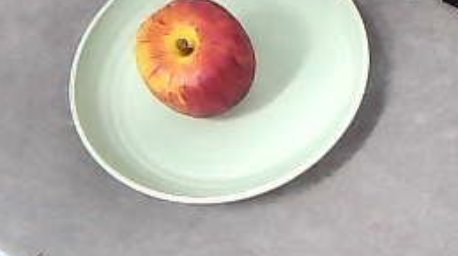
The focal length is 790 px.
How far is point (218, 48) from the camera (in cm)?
48.1
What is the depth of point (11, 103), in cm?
55.8
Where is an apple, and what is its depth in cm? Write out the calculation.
Pixel: (195, 53)
Endpoints: (162, 7), (229, 109)
Span in the image = √((229 - 162)² + (109 - 7)²) = 122 px
True span ≈ 7.4 cm
Distance from the camera = focal length × true span / span in the image = 790 × 7.4 / 122 = 47.9 cm
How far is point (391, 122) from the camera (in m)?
0.523
